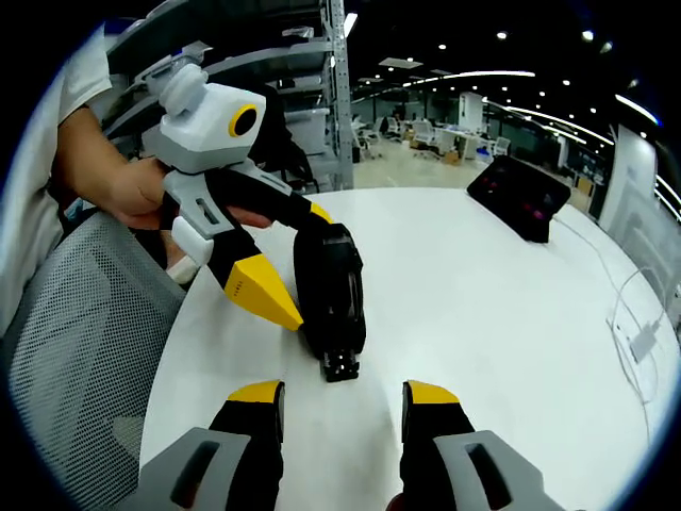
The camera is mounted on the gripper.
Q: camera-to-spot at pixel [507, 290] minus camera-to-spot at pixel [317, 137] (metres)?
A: -0.755 meters
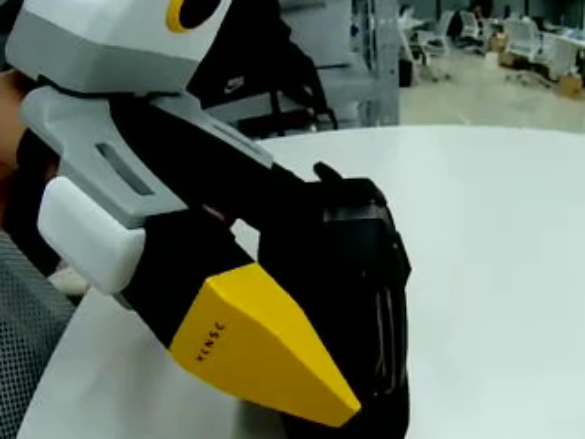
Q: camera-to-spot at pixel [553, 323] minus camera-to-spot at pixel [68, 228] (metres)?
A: 0.074 meters
